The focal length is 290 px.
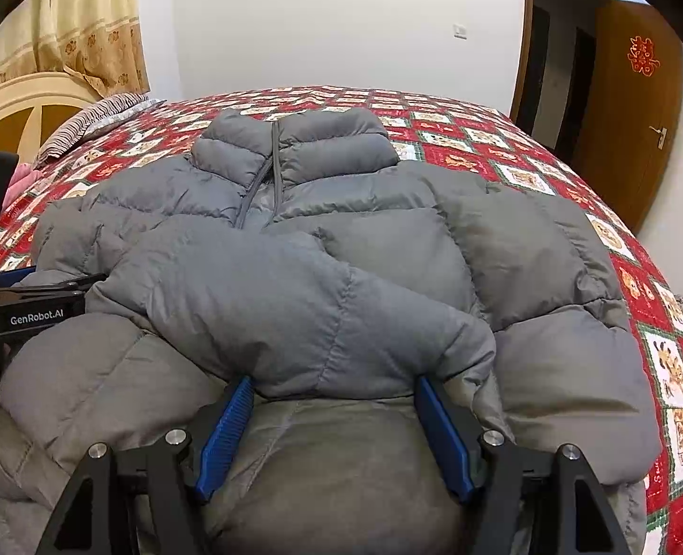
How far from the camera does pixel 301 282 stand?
100mm

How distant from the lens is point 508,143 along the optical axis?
1.454ft

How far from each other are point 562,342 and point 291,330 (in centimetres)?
11.0

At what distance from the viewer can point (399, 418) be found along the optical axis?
90 mm

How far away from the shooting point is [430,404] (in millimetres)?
84

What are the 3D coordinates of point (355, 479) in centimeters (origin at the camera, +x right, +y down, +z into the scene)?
(0.4, 5.5, 6.6)

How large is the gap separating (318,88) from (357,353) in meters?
1.069

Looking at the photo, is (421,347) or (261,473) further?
(421,347)

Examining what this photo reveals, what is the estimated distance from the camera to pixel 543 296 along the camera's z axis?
110 mm

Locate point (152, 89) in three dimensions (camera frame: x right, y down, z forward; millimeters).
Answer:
(-1245, -1314, 1340)

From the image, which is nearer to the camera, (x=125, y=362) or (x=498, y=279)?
(x=125, y=362)

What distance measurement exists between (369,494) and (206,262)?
0.331 feet

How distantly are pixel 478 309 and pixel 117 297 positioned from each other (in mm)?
161

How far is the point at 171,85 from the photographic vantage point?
1.536m

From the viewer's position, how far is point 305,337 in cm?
9.4

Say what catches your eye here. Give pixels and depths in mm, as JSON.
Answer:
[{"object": "folded-in sleeve", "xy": [292, 309], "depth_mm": 96}, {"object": "grey quilted puffer jacket", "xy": [330, 242], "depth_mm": 130}]

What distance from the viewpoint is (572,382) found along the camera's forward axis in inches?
3.17

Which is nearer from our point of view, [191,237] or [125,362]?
[125,362]
